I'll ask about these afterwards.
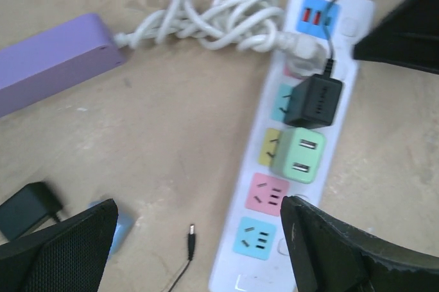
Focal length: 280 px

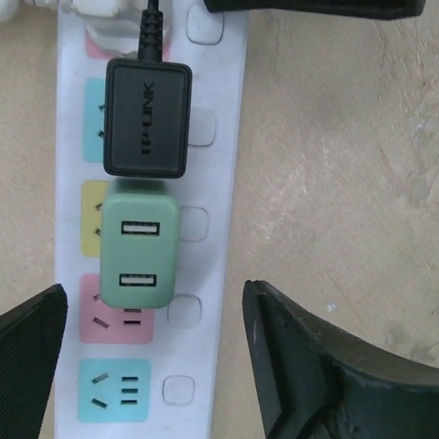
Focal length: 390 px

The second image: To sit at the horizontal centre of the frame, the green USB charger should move right.
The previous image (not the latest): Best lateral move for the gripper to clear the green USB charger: left.
